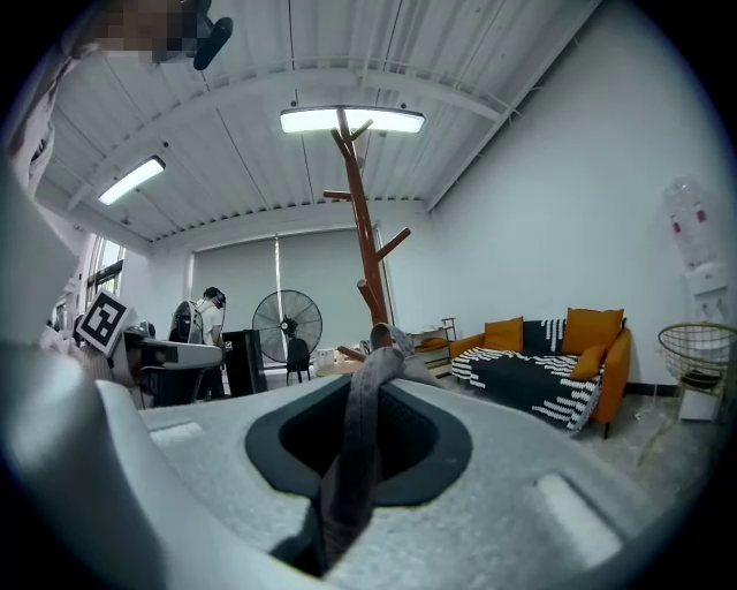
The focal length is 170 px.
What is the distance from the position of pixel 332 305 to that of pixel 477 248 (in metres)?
2.236

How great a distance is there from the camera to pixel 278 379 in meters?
2.170

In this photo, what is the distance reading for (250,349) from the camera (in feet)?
5.779

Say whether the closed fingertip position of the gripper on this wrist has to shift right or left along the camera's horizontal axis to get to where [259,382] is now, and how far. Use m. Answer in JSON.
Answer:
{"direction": "left", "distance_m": 1.326}

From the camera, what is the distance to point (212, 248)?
235.0 cm

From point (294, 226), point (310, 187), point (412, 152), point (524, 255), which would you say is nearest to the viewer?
point (524, 255)

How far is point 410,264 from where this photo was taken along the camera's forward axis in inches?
105.34

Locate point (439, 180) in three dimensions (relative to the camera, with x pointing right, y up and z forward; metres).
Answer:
(1.118, 1.747, 2.318)

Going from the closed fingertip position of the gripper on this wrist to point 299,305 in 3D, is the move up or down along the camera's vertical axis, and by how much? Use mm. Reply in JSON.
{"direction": "down", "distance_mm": 92}

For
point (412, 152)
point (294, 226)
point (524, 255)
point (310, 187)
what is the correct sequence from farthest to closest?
point (294, 226)
point (310, 187)
point (412, 152)
point (524, 255)

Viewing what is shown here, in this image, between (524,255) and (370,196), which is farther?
(370,196)

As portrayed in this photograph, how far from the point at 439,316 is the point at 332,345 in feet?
5.605

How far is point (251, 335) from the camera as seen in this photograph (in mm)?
1777

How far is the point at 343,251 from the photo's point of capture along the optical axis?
2.799 m

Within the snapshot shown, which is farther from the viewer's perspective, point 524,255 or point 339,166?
point 339,166

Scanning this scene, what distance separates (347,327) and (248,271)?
1868 mm

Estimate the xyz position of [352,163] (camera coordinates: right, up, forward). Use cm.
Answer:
(-3.7, 33.2, 38.5)

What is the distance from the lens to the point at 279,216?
249.1 cm

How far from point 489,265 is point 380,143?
1.967 m

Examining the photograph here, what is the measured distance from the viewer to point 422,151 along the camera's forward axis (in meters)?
1.781

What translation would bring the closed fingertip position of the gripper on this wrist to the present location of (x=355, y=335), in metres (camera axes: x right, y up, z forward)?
(-0.178, -0.610, 2.507)

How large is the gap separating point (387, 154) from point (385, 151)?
6.4 cm

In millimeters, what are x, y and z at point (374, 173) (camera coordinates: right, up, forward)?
(104, 1648, 2128)

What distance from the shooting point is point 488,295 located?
1.978 meters

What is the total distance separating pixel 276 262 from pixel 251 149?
1661 millimetres

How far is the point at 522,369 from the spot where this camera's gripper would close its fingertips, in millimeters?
1636
